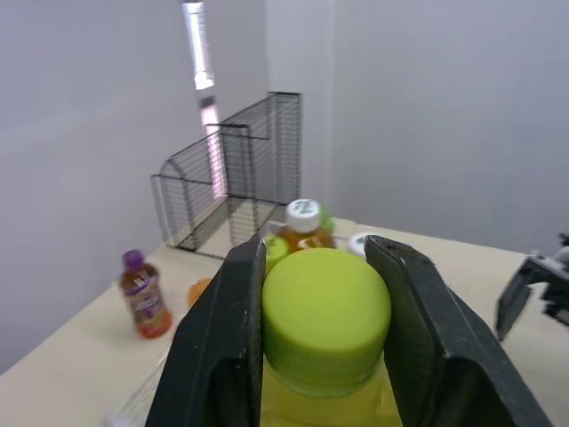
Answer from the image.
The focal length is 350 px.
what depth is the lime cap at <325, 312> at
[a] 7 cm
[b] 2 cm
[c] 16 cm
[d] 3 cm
a

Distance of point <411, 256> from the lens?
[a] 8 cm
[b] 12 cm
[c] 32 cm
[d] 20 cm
a

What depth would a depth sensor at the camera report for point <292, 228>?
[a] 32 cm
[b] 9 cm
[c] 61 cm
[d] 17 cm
a

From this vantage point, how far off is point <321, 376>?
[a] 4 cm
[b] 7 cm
b

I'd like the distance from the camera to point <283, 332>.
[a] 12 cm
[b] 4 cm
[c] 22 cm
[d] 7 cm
d

